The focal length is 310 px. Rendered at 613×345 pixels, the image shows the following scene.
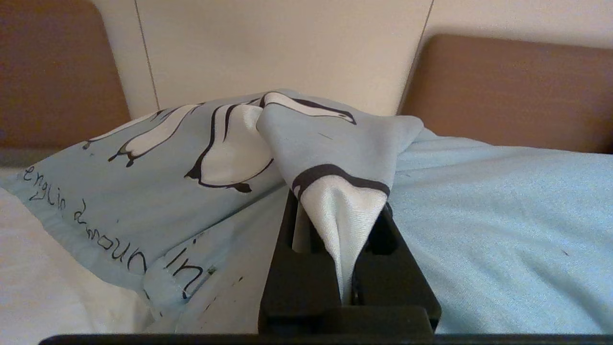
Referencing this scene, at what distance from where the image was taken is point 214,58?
0.604 metres

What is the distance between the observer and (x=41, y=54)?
554 mm

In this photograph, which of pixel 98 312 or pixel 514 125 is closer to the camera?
pixel 98 312

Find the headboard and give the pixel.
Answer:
(508,91)

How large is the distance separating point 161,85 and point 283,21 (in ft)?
0.908

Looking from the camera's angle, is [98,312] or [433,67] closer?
[98,312]

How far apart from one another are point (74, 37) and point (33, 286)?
0.417m

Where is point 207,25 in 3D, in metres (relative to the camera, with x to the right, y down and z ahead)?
(-0.182, -0.273, 0.565)

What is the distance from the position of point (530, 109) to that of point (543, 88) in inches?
1.90

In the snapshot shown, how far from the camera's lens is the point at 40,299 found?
441 millimetres

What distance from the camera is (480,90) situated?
65.3 cm

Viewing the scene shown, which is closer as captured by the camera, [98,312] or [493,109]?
[98,312]

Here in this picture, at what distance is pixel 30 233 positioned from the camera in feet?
1.683

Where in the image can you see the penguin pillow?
(192, 157)

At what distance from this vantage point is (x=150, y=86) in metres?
0.623

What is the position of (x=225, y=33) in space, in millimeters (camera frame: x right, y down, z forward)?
(-153, -263, 577)

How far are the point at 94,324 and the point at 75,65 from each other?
455 millimetres

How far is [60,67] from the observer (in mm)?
570

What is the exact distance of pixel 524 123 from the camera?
69.6cm
